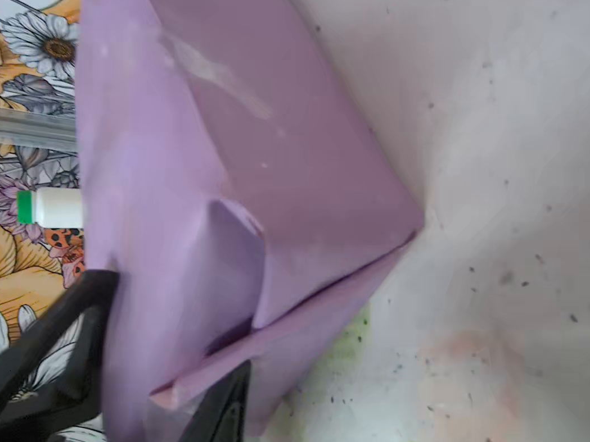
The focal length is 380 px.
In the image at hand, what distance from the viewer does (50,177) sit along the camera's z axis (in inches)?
29.21

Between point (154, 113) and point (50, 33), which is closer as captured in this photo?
point (154, 113)

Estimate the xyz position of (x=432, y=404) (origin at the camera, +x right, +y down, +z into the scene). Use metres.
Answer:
(0.046, 0.057, 0.117)

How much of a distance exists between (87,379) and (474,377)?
162 millimetres

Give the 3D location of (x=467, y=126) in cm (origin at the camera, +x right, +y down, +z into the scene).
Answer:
(5.2, -2.6, 11.1)

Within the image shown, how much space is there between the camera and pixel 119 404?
145 mm

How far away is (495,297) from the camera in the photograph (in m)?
0.101

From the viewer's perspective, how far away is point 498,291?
0.101m

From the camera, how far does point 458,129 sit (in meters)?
0.114

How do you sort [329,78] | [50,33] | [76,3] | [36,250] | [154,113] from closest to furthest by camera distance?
[154,113], [329,78], [76,3], [50,33], [36,250]

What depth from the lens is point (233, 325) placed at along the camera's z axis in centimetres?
10.7

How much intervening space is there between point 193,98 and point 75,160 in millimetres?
777

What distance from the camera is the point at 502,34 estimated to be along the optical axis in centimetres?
10.4

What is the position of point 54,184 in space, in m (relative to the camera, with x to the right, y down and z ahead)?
(-0.428, -0.057, 0.740)

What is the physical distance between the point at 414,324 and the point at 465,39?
3.39 inches

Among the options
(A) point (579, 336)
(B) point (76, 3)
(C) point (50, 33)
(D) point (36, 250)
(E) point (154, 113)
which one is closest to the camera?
(A) point (579, 336)

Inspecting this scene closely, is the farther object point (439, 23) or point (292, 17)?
point (292, 17)

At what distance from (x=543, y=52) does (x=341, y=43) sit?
8.5 cm

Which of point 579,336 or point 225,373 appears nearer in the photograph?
point 579,336

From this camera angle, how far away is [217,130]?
0.310 ft

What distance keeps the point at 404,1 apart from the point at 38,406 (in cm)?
20.1

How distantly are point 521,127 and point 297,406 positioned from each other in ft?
0.494

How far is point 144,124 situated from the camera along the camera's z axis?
116 mm
